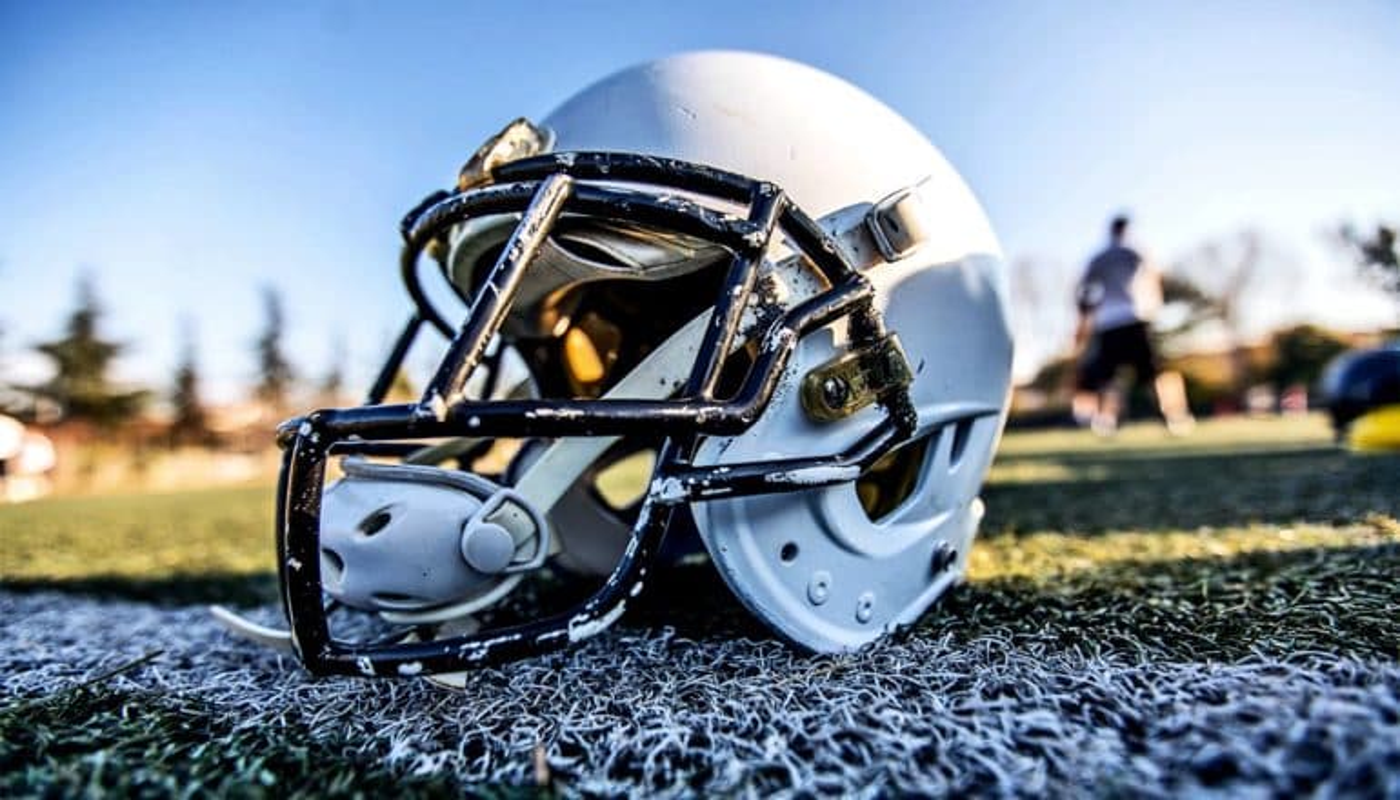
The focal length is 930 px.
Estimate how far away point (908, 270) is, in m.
0.367
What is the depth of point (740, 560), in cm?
33.3
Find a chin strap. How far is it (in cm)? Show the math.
Position in the image: (679, 353)
Opposite edges: (259, 642), (924, 200)
Apparent size = sqrt((924 - 259)^2 + (642 - 200)^2) = 798 px
True size ≈ 29.8 cm
Depth = focal length * true size / apparent size = 930 * 29.8 / 798 = 34.7 cm
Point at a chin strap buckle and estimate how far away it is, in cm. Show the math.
Position in the image: (855, 380)
Opposite edges: (802, 406), (904, 355)
Apparent size = sqrt((904 - 802)^2 + (406 - 355)^2) = 114 px
True size ≈ 4.2 cm
Depth = focal length * true size / apparent size = 930 * 4.2 / 114 = 34.3 cm
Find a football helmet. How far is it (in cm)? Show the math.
Position in the image: (664, 380)
Opposite edges: (239, 626), (980, 217)
Apparent size = sqrt((980 - 239)^2 + (626 - 217)^2) = 846 px
True size ≈ 31.2 cm
Depth = focal length * true size / apparent size = 930 * 31.2 / 846 = 34.3 cm
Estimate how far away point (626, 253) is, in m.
0.338
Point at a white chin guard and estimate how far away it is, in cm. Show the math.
Position in the image: (424, 540)
Opposite edges: (320, 537), (548, 546)
Apparent size = sqrt((548 - 320)^2 + (546 - 537)^2) = 228 px
True size ≈ 7.8 cm
Depth = focal length * true size / apparent size = 930 * 7.8 / 228 = 31.8 cm
